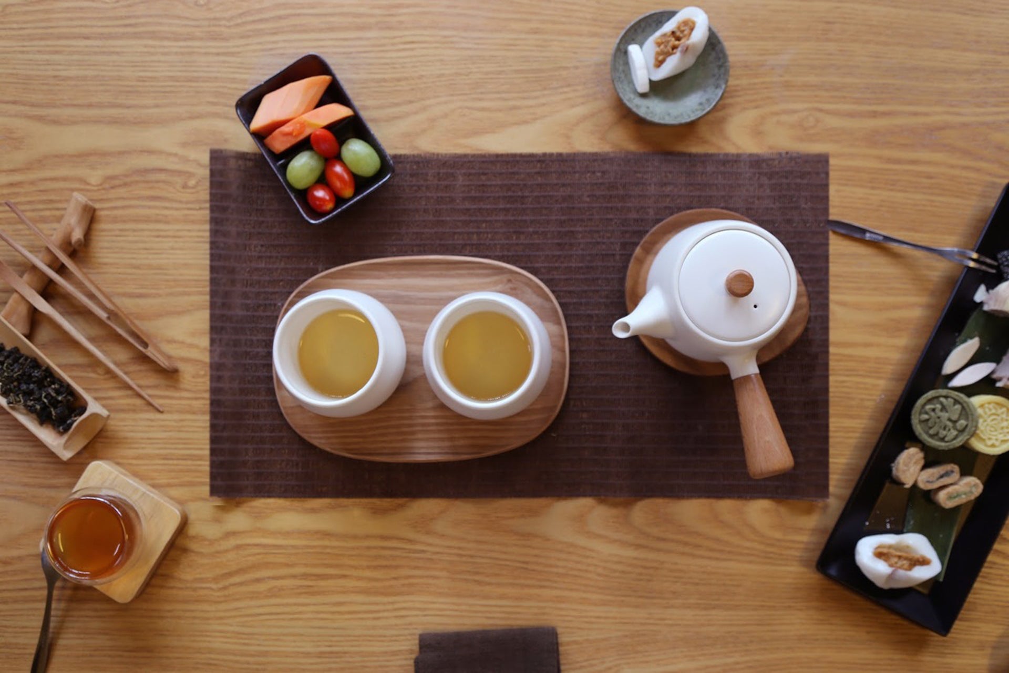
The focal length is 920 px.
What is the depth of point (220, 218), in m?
0.694
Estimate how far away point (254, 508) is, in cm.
69.4
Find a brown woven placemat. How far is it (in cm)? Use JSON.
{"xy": [583, 276], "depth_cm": 69.0}
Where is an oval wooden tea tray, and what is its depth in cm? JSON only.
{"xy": [415, 396], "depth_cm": 67.2}
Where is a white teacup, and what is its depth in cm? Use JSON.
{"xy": [382, 365], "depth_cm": 60.5}
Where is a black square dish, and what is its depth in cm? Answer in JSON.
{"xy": [338, 130], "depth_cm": 66.8}
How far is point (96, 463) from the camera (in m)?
0.685
